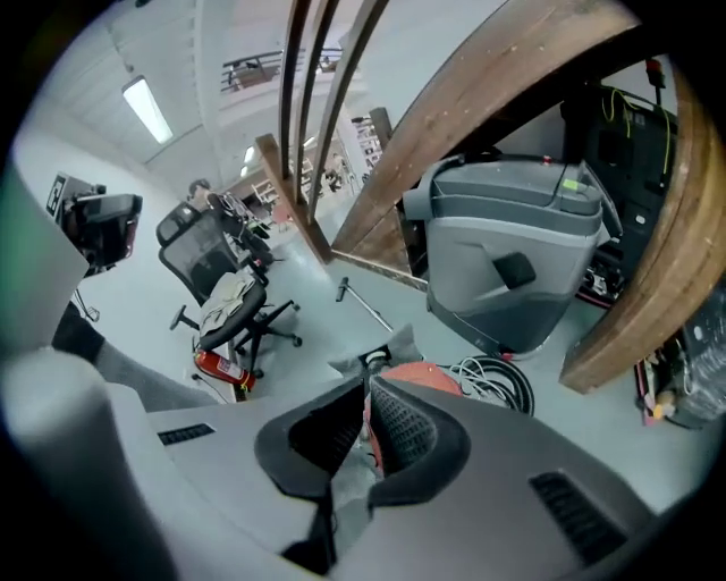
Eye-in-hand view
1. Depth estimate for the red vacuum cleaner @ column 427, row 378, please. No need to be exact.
33 centimeters
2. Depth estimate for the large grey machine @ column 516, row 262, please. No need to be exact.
33 centimeters
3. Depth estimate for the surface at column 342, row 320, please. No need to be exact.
118 centimeters
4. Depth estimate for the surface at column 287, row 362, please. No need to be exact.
106 centimeters
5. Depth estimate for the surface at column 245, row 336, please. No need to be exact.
121 centimeters
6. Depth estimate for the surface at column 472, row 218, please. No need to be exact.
39 centimeters
